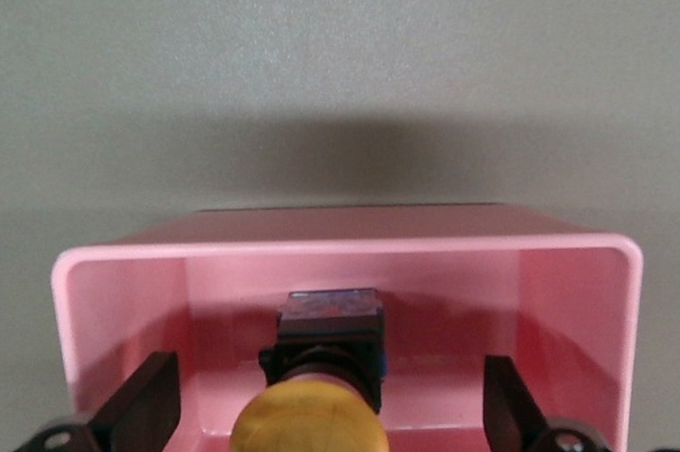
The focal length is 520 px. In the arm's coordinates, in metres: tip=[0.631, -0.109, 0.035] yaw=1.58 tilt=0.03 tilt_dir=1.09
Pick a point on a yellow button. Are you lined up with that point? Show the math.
Yellow button: at (311, 447)
Where the gripper would land: (336, 368)
Gap right in the picture: about -0.005 m
Gap up in the picture: about 0.004 m
Picture right, in the arm's axes = (cos(yaw), sin(yaw)) = (cos(1.58), sin(1.58)) = (-0.009, 1.000)
Picture up, in the arm's axes = (-sin(yaw), cos(yaw)) = (-1.000, -0.009)
Move = gap right * picture right + gap up * picture up = -0.005 * (-0.009, 1.000) + 0.004 * (-1.000, -0.009) = (-0.004, -0.005) m
New position = tip + move = (0.631, -0.109) + (-0.004, -0.005) = (0.627, -0.114) m
Length of the move = sqrt((-0.004)^2 + (-0.005)^2) = 0.006 m
Lined up (within 0.02 m)? 0.006 < 0.02, so yes
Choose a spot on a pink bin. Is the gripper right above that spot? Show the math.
Pink bin: at (342, 249)
Where the gripper would land: (336, 368)
Gap right in the picture: about 0.003 m
Gap up in the picture: about 0.047 m
Picture right, in the arm's axes = (cos(yaw), sin(yaw)) = (cos(1.58), sin(1.58)) = (-0.009, 1.000)
Picture up, in the arm's axes = (-sin(yaw), cos(yaw)) = (-1.000, -0.009)
Move = gap right * picture right + gap up * picture up = 0.003 * (-0.009, 1.000) + 0.047 * (-1.000, -0.009) = (-0.047, 0.003) m
New position = tip + move = (0.631, -0.109) + (-0.047, 0.003) = (0.584, -0.106) m
Length of the move = sqrt((-0.047)^2 + 0.003^2) = 0.047 m
Lined up (within 0.02 m)? 0.047 >= 0.02, so no
